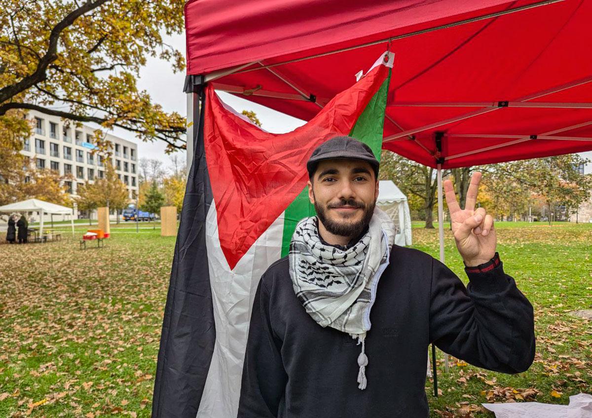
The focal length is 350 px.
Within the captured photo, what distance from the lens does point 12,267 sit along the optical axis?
484 inches

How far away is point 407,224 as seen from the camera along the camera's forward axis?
52.6ft

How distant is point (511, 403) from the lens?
3.48 m

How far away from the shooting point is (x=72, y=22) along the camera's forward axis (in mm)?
7195

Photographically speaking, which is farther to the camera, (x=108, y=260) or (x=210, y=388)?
(x=108, y=260)

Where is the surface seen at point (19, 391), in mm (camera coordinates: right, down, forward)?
(-3264, 2158, 4109)

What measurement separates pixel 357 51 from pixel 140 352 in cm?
516

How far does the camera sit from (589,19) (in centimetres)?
222

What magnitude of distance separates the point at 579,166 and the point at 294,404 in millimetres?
26077

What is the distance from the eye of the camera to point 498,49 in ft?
8.49

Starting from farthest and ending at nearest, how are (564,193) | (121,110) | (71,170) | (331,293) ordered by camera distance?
(71,170), (564,193), (121,110), (331,293)

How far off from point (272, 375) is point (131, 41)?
8.40 m

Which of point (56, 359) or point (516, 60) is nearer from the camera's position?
point (516, 60)

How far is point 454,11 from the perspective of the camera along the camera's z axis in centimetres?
152

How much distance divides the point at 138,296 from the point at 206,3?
782 cm

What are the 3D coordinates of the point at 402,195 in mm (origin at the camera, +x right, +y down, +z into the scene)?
(5008, -625, 16297)

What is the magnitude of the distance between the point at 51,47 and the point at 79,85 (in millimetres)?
1366

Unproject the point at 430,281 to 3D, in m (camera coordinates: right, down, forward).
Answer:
(0.52, 0.28, 1.34)

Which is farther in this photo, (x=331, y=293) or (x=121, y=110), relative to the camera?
(x=121, y=110)

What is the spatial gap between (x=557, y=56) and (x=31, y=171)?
40630 millimetres

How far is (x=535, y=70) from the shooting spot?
2828 mm

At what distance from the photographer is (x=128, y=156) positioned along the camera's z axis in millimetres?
79938

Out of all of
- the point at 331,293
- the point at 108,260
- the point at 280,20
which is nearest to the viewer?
the point at 331,293
